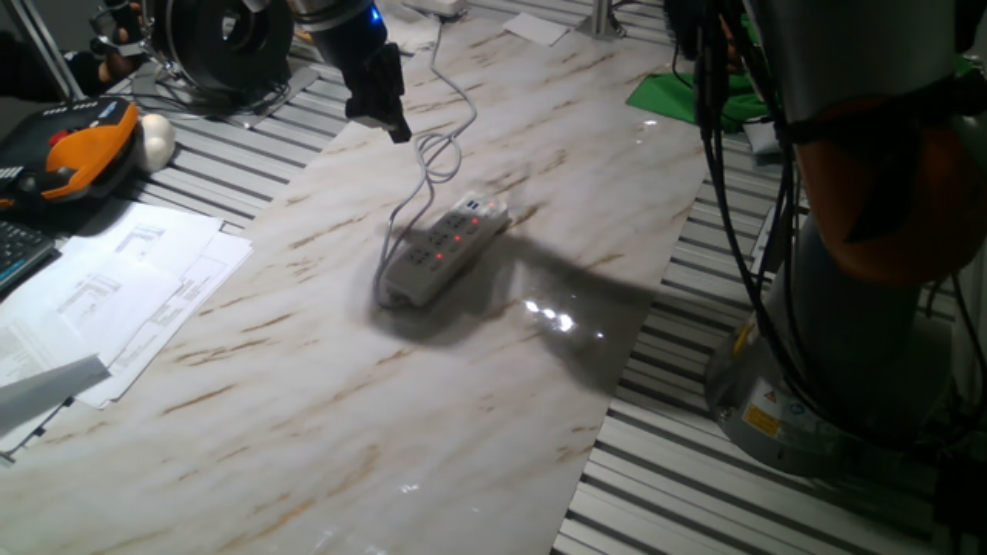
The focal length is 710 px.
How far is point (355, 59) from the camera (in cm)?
73.2
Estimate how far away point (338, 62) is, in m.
0.74
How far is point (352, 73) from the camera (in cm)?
74.4
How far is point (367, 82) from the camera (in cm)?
75.7
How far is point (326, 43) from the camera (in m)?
0.72
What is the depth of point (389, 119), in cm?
79.5
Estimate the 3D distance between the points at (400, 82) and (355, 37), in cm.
11.3
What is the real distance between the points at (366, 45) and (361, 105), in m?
0.06
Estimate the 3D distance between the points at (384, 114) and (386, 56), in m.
0.06
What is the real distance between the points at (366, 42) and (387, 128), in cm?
11.9
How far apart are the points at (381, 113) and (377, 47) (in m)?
0.07
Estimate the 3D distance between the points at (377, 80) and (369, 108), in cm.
3.7
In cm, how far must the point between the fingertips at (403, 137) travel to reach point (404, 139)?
1.3
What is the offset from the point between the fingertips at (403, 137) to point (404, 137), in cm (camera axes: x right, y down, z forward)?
0.4, 0.3, -1.4
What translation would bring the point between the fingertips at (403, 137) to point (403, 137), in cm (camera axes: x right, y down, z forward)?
0.2, 0.3, -1.6
